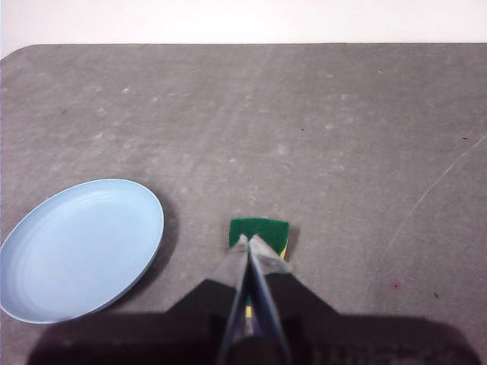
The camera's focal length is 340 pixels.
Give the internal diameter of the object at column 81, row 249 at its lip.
7 inches.
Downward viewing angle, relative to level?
46°.
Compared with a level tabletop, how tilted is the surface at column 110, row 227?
1°.
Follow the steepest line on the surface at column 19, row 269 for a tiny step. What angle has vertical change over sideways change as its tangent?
24°.
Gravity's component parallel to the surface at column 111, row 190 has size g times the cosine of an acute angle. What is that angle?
49°.
